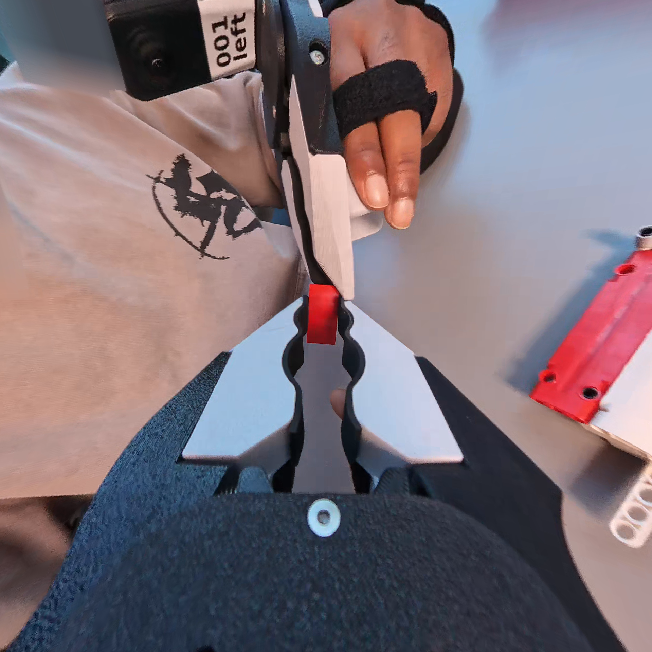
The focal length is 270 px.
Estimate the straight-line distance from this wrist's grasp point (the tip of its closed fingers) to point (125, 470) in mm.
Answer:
112

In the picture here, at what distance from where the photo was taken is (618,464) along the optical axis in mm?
118

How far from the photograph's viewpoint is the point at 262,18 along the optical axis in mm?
143

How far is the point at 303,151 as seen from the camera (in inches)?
4.91

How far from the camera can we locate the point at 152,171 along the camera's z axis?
0.906ft

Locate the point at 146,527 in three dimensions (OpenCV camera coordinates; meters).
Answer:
(-0.034, 0.038, 0.051)

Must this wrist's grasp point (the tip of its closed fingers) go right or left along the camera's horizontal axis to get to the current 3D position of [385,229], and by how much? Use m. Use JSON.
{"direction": "right", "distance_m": 0.055}

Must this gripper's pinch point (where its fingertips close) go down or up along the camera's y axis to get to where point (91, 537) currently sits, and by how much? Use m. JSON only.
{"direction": "down", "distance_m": 0.053}

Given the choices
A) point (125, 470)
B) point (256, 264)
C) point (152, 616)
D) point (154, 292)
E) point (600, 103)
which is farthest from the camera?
point (256, 264)

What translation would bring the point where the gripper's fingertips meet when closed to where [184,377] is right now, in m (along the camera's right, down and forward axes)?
(-0.123, 0.059, 0.085)

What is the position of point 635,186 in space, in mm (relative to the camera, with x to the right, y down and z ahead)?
(170, -77, 150)

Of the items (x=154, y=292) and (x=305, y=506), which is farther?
(x=154, y=292)

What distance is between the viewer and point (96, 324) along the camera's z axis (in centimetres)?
21.9

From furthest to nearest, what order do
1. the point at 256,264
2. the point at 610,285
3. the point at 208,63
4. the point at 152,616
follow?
1. the point at 256,264
2. the point at 208,63
3. the point at 610,285
4. the point at 152,616

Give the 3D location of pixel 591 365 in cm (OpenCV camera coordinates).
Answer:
(11.9, 1.8, 12.3)

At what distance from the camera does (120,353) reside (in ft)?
0.730

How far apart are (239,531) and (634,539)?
5.61 inches

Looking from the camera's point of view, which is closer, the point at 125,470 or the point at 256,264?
the point at 125,470

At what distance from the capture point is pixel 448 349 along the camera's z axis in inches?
7.02

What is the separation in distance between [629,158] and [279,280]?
25.6 centimetres

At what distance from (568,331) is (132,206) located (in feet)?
1.141

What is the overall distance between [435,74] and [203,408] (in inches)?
7.81

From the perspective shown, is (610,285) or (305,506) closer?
(305,506)

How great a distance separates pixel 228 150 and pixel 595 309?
1.242 ft

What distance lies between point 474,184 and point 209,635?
0.870 ft

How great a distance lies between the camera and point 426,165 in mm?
244

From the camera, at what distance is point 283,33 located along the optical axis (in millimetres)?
123
